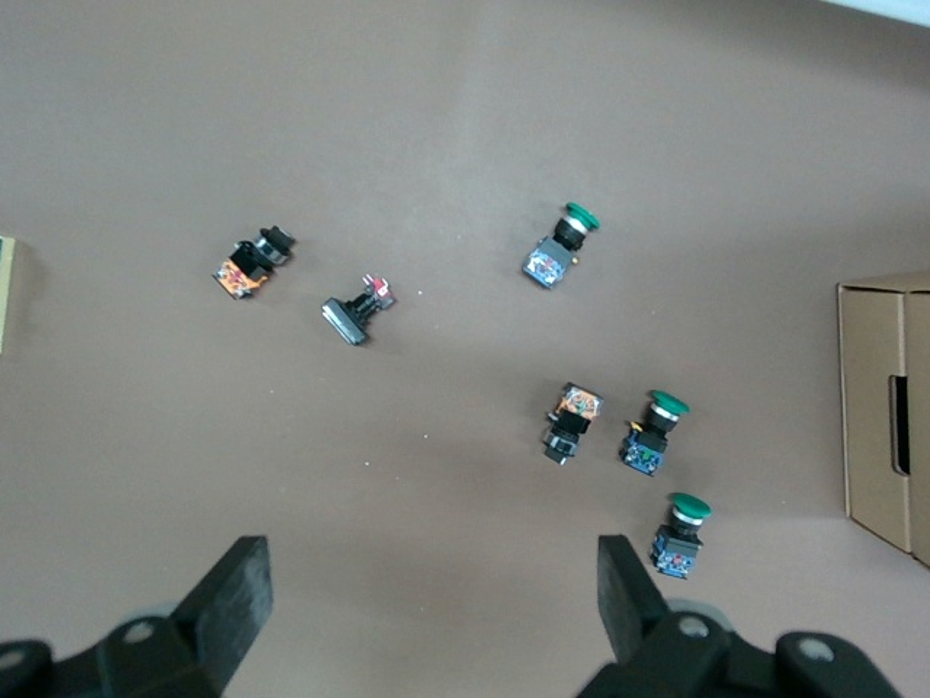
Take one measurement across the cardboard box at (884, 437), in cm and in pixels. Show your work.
Physical size: about 24.2 cm
Endpoints: (884, 277), (884, 537)
Apparent size = 537 - 277 = 260 px
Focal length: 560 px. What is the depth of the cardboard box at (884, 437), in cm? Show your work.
Depth = focal length * physical size / apparent size = 560 * 24.2 / 260 = 52.1 cm
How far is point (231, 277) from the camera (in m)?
0.533
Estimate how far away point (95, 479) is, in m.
0.589
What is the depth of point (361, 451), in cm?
57.9
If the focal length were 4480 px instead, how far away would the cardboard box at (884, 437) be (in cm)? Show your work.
Depth = focal length * physical size / apparent size = 4480 * 24.2 / 260 = 417.0 cm
